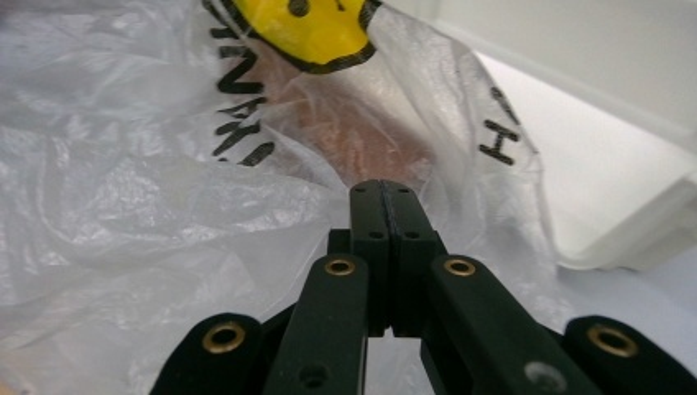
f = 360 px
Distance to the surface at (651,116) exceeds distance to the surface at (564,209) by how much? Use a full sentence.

The surface at (651,116) sits deeper in the scene than the surface at (564,209), by 60 millimetres.

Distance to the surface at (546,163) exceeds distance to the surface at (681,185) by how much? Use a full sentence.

The surface at (546,163) sits deeper in the scene than the surface at (681,185), by 112 millimetres.

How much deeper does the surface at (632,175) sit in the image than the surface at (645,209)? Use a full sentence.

The range offset of the surface at (632,175) beyond the surface at (645,209) is 96 millimetres.

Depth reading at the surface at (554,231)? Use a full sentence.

Looking through the camera, the surface at (554,231) is about 210 millimetres away.

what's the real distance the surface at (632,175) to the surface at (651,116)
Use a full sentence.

The surface at (632,175) and the surface at (651,116) sit about 78 millimetres from each other.

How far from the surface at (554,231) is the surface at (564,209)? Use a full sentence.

The estimated distance from the surface at (554,231) to the surface at (564,209) is 20 millimetres.

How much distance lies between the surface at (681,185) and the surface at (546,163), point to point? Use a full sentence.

Taking depth into account, the surface at (681,185) and the surface at (546,163) are 114 millimetres apart.

